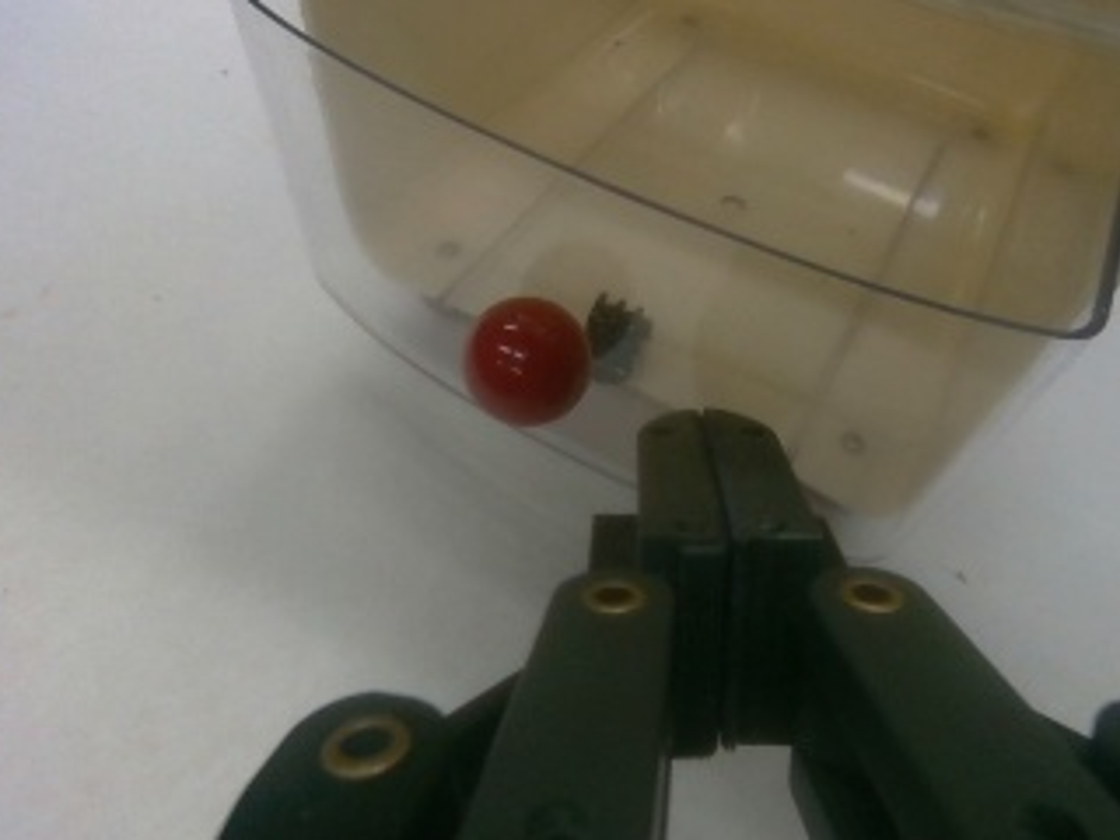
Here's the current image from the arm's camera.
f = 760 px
Question: How much is the width of the red knob at pixel (526,355)? Tell me briefly.
Answer: I'd put it at 1.4cm.

